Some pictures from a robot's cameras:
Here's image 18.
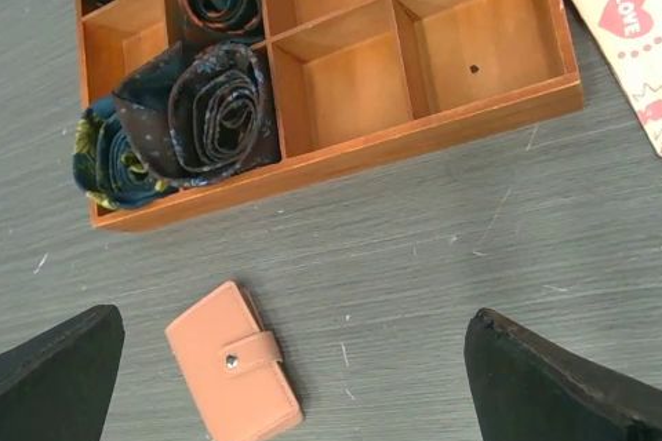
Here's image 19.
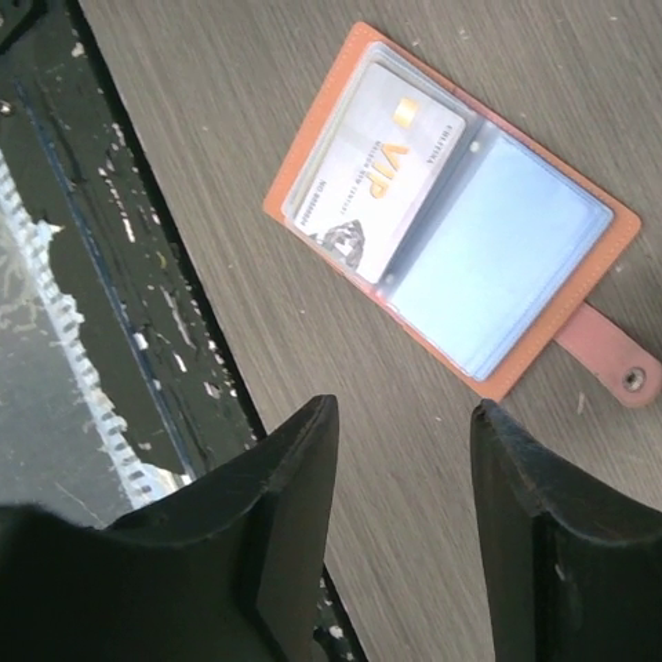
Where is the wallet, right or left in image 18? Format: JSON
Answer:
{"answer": "left"}
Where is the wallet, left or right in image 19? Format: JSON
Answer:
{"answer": "right"}
